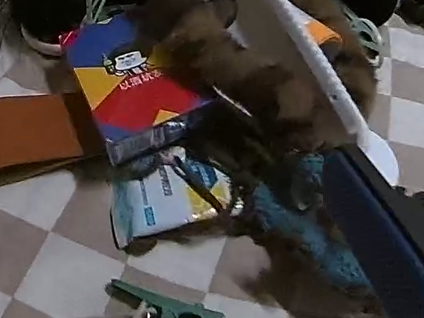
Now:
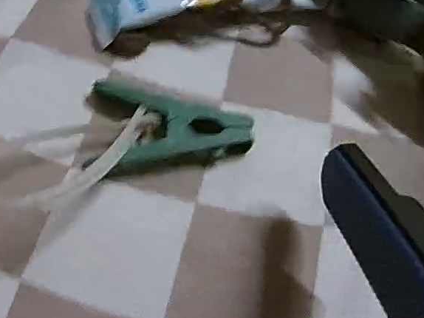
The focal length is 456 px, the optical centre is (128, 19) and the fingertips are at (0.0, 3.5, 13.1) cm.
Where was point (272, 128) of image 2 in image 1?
[242, 314]
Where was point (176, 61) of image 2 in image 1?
[176, 257]
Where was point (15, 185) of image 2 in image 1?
out of view
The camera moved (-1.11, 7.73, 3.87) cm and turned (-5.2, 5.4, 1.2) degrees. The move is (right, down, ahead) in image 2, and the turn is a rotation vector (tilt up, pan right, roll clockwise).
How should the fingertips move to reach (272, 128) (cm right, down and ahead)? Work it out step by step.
Match in image 1: (242, 314)
Lens distortion: too large to triangulate
Estimated depth ≈ 14.2 cm
Right of the camera ≈ 4.8 cm
Down from the camera ≈ 3.6 cm
Offset = (right, down, depth) - fingertips = (4.8, 3.6, 14.2) - (0.0, 3.5, 13.1) = (4.8, 0.1, 1.1) cm
Between the fingers? maybe
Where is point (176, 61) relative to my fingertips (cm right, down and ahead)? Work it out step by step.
Match in image 1: (176, 257)
Lens distortion: too large to triangulate
Estimated depth ≈ 16.0 cm
Right of the camera = (x - centre x) × depth / focal length = (176 - 128) × 16.0 / 456 = 1.7 cm
Down from the camera = (y - centre y) × depth / focal length = (61 - 19) × 16.0 / 456 = 1.5 cm
Offset = (right, down, depth) - fingertips = (1.7, 1.5, 16.0) - (0.0, 3.5, 13.1) = (1.7, -2.0, 2.9) cm
Between the fingers? no
